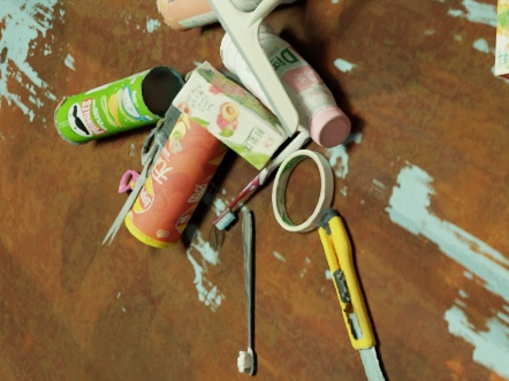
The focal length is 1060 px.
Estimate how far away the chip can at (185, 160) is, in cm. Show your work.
Edge pixels: (236, 82), (140, 241)
True span across the view ~ 21.7 cm
Span in the image = sqrt((236 - 140)**2 + (241 - 82)**2) = 186 px
Depth = focal length * true span / span in the image = 1060 * 21.7 / 186 = 123.7 cm
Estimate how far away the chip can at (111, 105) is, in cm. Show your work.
Edge pixels: (56, 129), (183, 84)
True span across the view ~ 17.9 cm
Span in the image = sqrt((183 - 56)**2 + (129 - 84)**2) = 135 px
Depth = focal length * true span / span in the image = 1060 * 17.9 / 135 = 140.5 cm
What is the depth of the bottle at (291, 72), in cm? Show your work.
Edge pixels: (224, 33), (337, 146)
True span across the view ~ 16.9 cm
Span in the image = sqrt((337 - 224)**2 + (146 - 33)**2) = 160 px
Depth = focal length * true span / span in the image = 1060 * 16.9 / 160 = 112.0 cm
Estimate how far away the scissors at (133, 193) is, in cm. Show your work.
Edge pixels: (160, 130), (108, 244)
True span across the view ~ 15.6 cm
Span in the image = sqrt((160 - 108)**2 + (244 - 130)**2) = 125 px
Depth = focal length * true span / span in the image = 1060 * 15.6 / 125 = 132.3 cm
